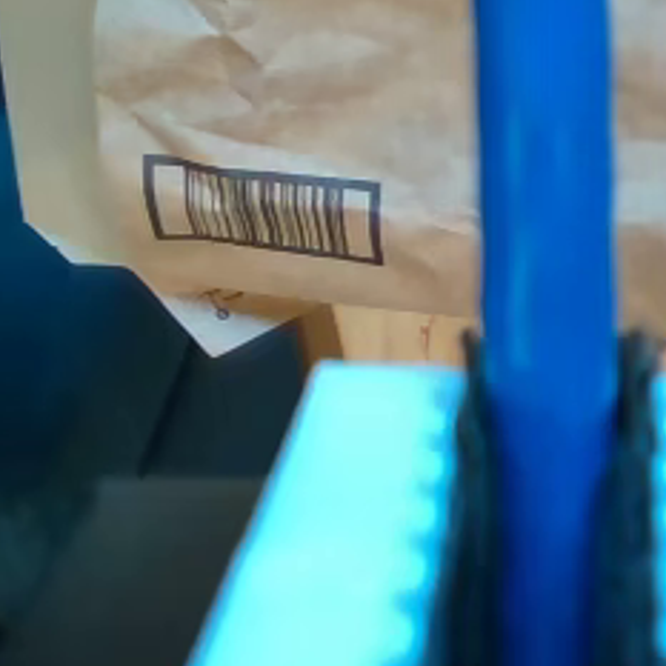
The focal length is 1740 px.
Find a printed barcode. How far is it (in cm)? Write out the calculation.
Position in the image: (315, 215)
Endpoints: (145, 195), (378, 223)
Size in the image = sqrt((378 - 145)^2 + (223 - 195)^2) = 235 px
Actual size: about 7.3 cm
Depth = focal length * actual size / size in the image = 1740 * 7.3 / 235 = 54.1 cm
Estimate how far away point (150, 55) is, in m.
0.531
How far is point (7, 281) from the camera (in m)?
1.091
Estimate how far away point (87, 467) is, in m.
1.050
